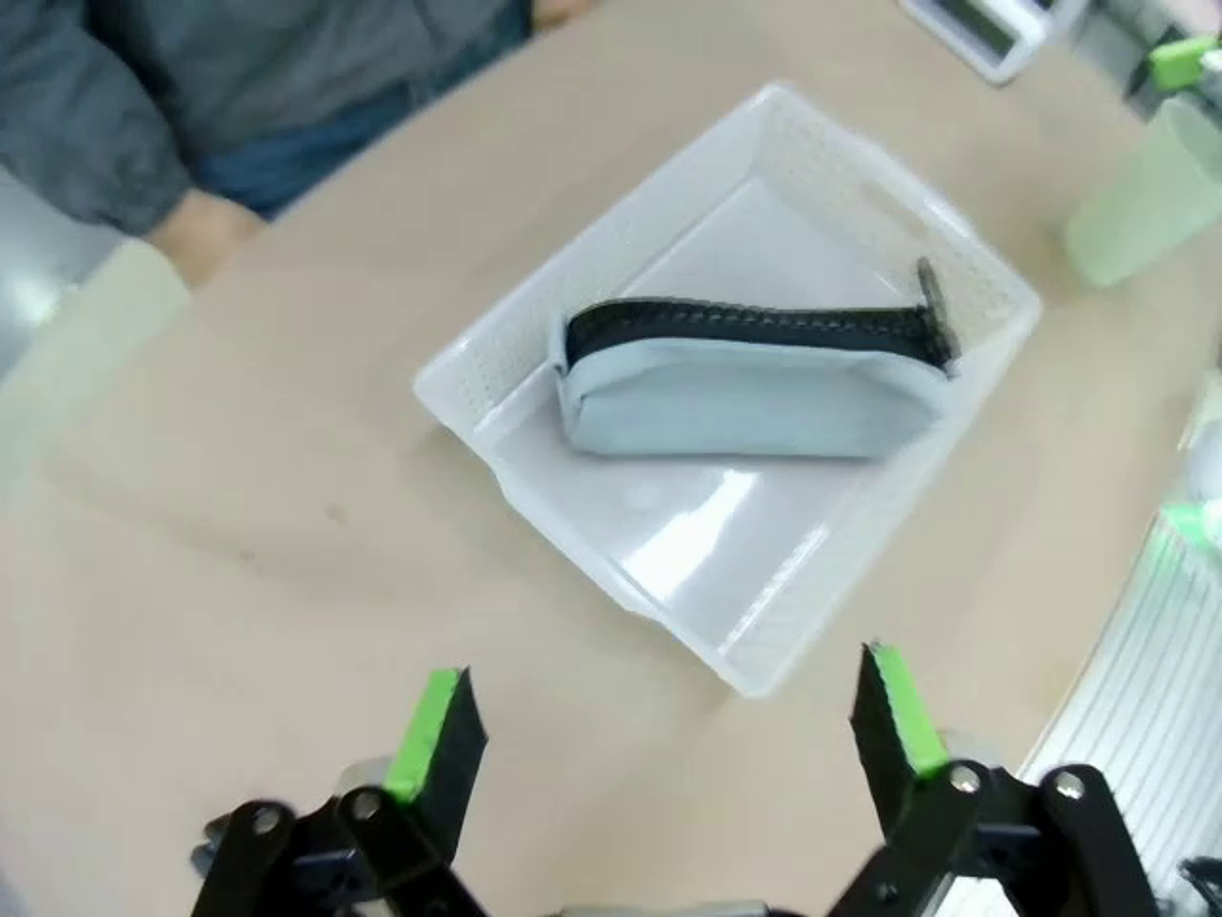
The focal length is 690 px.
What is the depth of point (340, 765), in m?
0.324
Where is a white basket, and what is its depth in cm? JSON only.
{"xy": [783, 211], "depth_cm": 43.2}
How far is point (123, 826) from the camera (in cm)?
29.4
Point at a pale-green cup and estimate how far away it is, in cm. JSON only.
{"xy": [1165, 195], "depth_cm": 34.9}
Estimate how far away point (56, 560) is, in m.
0.327
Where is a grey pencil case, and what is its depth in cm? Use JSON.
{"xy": [659, 377], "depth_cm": 31.2}
